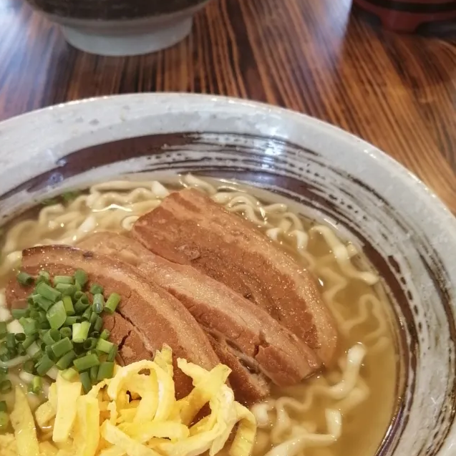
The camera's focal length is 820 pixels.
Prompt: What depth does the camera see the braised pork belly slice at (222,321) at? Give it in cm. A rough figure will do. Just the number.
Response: 29

